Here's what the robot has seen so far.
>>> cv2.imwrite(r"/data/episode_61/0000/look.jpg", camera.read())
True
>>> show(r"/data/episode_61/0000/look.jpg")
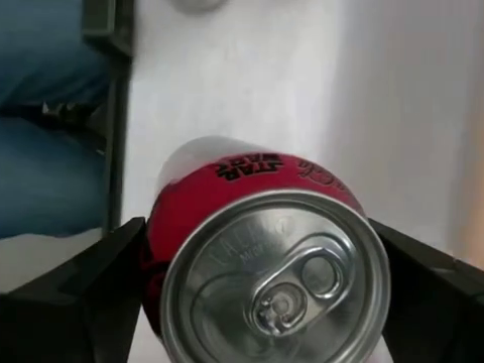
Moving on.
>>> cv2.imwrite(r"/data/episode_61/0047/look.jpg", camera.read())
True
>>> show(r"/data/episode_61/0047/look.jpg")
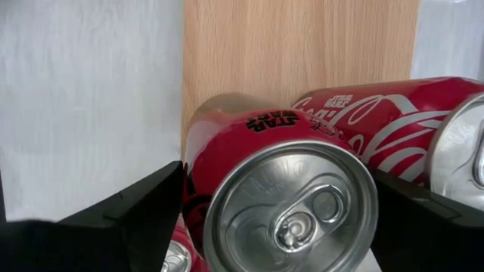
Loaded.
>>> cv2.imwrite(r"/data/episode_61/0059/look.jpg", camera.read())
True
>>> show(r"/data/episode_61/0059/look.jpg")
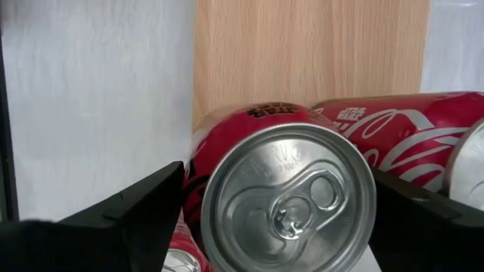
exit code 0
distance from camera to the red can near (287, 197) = 7.5 centimetres
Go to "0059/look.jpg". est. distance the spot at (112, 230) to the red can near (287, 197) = 4.8 centimetres
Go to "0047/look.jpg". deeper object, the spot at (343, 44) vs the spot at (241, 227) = the spot at (343, 44)
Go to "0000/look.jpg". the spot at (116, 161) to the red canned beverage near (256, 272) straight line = 26.3 centimetres
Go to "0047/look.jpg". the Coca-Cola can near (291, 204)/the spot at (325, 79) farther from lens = the spot at (325, 79)
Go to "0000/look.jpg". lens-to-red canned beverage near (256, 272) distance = 7.5 centimetres
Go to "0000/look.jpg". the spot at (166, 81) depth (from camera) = 30.2 centimetres
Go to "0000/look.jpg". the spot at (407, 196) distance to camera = 30.8 centimetres
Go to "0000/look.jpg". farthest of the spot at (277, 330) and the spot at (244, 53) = the spot at (244, 53)
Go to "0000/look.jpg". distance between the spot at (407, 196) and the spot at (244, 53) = 19.7 centimetres
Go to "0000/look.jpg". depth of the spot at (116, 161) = 30.5 centimetres
